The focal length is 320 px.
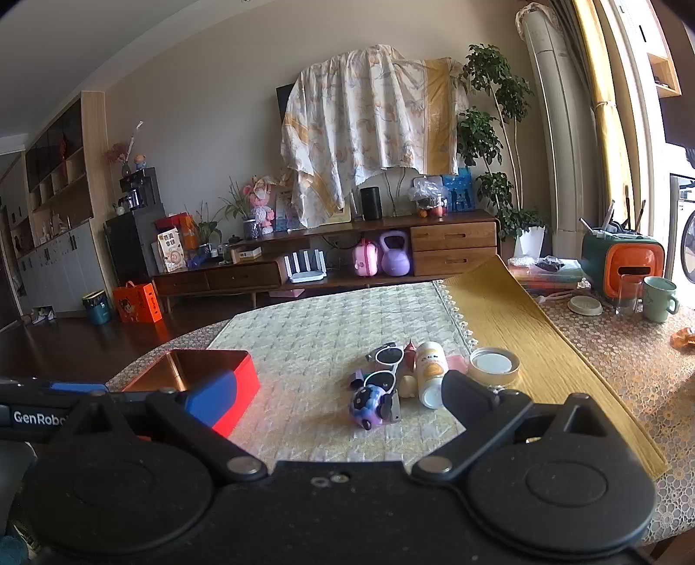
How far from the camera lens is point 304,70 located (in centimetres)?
174.3

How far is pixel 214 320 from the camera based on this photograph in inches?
82.64

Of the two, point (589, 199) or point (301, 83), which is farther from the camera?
point (301, 83)

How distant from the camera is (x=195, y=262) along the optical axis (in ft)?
7.438

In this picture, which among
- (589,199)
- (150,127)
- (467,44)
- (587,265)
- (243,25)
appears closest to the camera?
(587,265)

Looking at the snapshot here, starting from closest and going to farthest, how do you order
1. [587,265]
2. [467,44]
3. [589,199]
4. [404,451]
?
[404,451], [587,265], [589,199], [467,44]

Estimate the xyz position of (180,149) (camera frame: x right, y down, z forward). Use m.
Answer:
(-1.301, -1.190, 2.190)

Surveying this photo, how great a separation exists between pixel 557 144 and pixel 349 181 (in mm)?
1297

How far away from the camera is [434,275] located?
1.820 metres

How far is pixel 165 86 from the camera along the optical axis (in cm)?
200.2

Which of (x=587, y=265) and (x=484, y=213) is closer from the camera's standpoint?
(x=587, y=265)

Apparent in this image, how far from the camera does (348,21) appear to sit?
1581mm

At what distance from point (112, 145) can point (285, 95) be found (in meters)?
1.881

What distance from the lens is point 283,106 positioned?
185.1cm

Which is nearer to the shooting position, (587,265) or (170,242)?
(587,265)

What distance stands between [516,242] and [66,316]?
14.723 ft

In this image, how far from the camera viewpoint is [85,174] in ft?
7.107

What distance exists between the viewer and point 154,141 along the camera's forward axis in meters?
2.201

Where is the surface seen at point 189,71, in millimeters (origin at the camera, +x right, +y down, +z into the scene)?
(-1215, -1809, 1918)

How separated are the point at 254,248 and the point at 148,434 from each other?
214.4 cm

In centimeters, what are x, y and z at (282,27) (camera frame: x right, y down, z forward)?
(-41.8, -190.8, 167.4)

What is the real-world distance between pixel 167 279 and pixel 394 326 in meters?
2.190

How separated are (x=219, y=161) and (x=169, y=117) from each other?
688 millimetres
